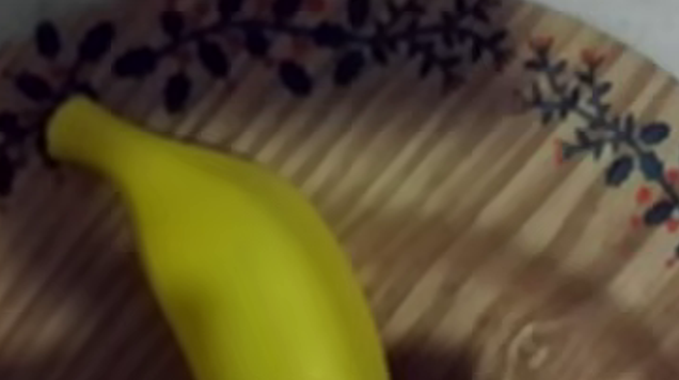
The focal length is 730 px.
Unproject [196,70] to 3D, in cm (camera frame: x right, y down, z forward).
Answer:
(-3.2, -2.7, 16.1)

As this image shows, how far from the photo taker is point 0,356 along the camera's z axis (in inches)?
6.21

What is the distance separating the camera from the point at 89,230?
0.518 feet

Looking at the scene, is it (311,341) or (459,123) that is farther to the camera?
(459,123)

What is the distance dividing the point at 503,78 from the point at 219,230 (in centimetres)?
7.5

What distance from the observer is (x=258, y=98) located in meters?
0.16

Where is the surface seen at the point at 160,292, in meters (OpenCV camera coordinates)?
(-0.036, 0.021, 0.144)

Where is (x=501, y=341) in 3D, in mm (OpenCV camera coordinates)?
(41, 37, 175)

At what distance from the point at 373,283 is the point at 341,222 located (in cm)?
1.7

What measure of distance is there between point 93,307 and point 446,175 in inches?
3.43

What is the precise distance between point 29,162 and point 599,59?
136 mm

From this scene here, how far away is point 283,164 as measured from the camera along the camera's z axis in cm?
16.5

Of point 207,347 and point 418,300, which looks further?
point 418,300

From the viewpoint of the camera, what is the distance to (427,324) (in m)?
0.17

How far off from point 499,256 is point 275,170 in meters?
0.06

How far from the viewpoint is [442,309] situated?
6.84 inches

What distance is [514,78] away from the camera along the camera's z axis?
0.546ft

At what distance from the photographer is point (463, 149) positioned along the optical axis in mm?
168

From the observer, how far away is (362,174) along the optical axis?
0.549ft

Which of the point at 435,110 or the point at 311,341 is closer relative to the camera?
the point at 311,341

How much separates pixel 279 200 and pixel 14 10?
81 mm
